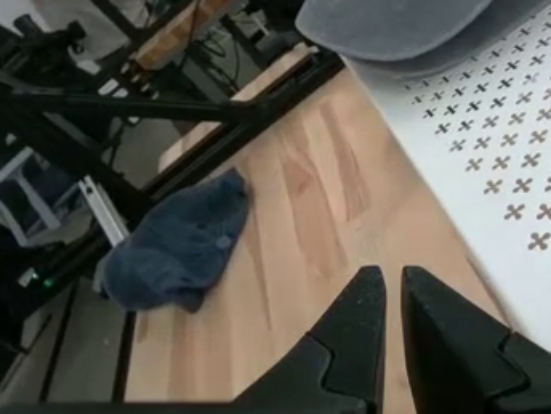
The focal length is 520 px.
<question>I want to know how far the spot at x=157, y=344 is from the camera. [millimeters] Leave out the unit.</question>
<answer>571</answer>
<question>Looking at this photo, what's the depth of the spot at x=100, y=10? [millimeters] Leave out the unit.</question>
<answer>1811</answer>
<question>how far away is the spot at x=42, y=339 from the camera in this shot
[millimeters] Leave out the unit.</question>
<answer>3261</answer>
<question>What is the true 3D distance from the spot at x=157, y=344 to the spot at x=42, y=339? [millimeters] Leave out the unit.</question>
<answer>3018</answer>
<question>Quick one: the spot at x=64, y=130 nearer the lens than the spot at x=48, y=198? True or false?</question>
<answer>true</answer>
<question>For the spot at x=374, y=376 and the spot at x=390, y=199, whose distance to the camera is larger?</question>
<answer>spot at x=390, y=199</answer>
